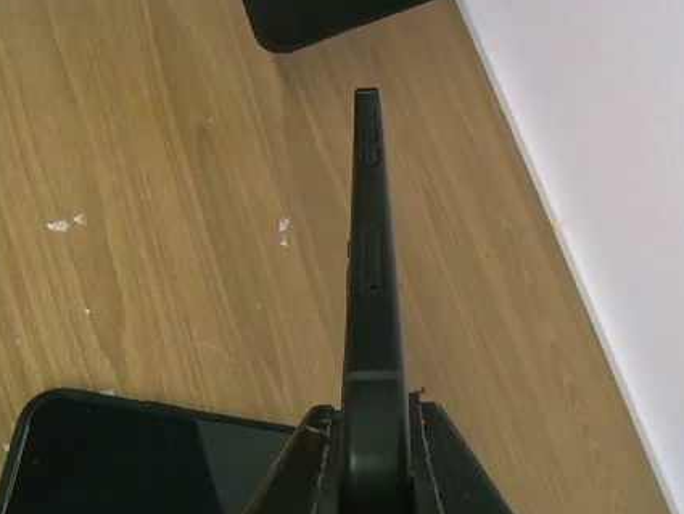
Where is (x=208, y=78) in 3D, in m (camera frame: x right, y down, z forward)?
(-0.081, -0.109, 0.382)

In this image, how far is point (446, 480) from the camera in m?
0.070

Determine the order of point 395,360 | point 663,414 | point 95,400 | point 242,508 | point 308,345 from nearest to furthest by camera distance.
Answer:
point 395,360
point 95,400
point 242,508
point 308,345
point 663,414

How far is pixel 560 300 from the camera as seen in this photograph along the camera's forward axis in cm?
50.8

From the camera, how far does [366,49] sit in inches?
18.50

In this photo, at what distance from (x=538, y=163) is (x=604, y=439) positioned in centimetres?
24.1

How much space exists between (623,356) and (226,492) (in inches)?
15.01

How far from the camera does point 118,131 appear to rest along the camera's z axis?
0.340 meters

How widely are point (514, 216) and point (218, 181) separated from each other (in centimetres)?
25.5

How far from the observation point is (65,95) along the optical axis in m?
0.330

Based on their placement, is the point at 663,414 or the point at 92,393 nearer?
the point at 92,393

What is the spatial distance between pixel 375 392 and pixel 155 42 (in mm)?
341

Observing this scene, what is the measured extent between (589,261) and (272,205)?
31.2 cm

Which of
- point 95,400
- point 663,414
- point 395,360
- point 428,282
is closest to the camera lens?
point 395,360

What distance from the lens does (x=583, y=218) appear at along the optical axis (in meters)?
0.544

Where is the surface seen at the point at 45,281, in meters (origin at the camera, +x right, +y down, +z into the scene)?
(-0.137, 0.011, 0.299)

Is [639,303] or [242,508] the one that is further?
[639,303]

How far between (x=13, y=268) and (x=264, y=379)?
0.441ft

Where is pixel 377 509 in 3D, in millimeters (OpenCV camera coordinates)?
(4, 27, 69)

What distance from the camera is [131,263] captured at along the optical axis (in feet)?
1.062

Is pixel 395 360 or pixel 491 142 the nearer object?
pixel 395 360

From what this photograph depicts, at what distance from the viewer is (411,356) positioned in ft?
1.329

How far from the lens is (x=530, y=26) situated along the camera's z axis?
0.540m
